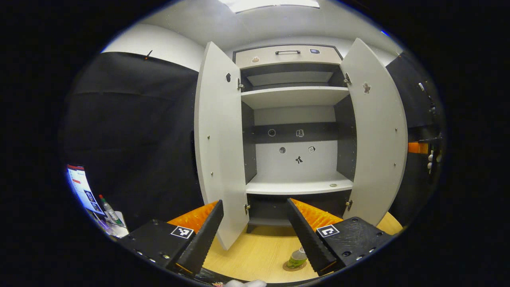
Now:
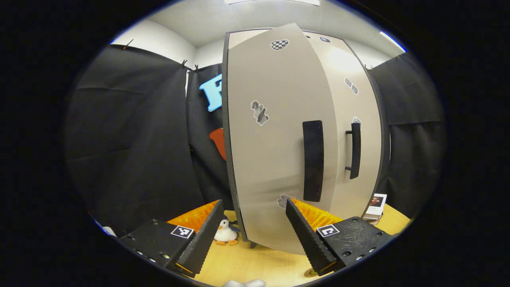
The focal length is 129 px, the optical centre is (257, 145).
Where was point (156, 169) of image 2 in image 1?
[180, 161]
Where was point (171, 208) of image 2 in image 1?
[190, 195]
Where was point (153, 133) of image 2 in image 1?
[180, 132]
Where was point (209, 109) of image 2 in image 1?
hidden
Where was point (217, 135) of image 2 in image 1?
hidden
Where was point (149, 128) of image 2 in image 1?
[176, 128]
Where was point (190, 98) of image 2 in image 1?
hidden
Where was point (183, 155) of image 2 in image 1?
hidden
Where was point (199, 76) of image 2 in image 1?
hidden
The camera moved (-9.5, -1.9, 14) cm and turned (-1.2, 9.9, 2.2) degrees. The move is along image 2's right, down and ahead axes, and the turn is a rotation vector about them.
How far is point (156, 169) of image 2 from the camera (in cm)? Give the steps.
Same point in image 1: (180, 161)
Lens distortion: too large to triangulate
Estimated depth ≈ 61.9 cm
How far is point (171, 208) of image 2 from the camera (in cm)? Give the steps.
Same point in image 1: (190, 195)
Lens distortion: too large to triangulate
Estimated depth ≈ 65.2 cm
